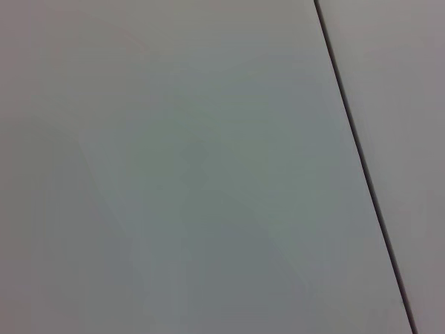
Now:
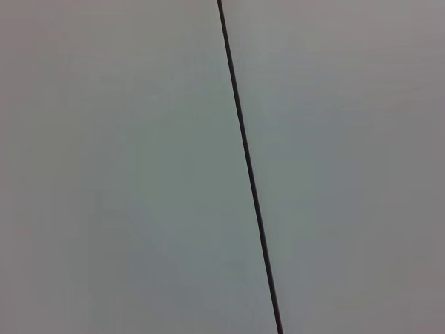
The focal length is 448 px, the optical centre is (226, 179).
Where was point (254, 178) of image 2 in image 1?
[350, 112]
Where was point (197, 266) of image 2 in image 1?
[304, 196]
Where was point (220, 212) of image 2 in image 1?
[321, 146]
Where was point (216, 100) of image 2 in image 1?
[306, 40]
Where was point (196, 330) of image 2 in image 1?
[310, 254]
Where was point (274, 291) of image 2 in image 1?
[380, 215]
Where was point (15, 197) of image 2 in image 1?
[132, 146]
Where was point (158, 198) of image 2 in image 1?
[260, 137]
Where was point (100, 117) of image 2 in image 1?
[198, 67]
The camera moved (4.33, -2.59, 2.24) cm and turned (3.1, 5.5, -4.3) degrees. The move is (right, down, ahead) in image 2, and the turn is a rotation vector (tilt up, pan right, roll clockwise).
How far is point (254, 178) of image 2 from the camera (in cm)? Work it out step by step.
Same point in image 1: (350, 112)
Lens distortion: small
With the camera's turn undone = (350, 112) rotated by (-3.1, -5.5, 4.3) degrees = (308, 145)
Parallax in x = 308 - 254 = 54 px
Pixels from centre = 308 - 226 = 82 px
Depth = (focal length · move right - pixels from centre · move ahead) / parallax = (448 · 4.33 - 82 · 2.24) / 54 = (1939.84 - 183.68) / 54 = 1756.16 / 54 = 32.5 cm
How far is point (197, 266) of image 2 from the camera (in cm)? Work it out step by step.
Same point in image 1: (304, 196)
Lens distortion: small
With the camera's turn undone = (304, 196) rotated by (-3.1, -5.5, 4.3) degrees = (258, 224)
Parallax in x = 258 - 197 = 61 px
Pixels from centre = 258 - 226 = 32 px
Depth = (focal length · move right - pixels from centre · move ahead) / parallax = (448 · 4.33 - 32 · 2.24) / 61 = (1939.84 - 71.68) / 61 = 1868.16 / 61 = 30.6 cm
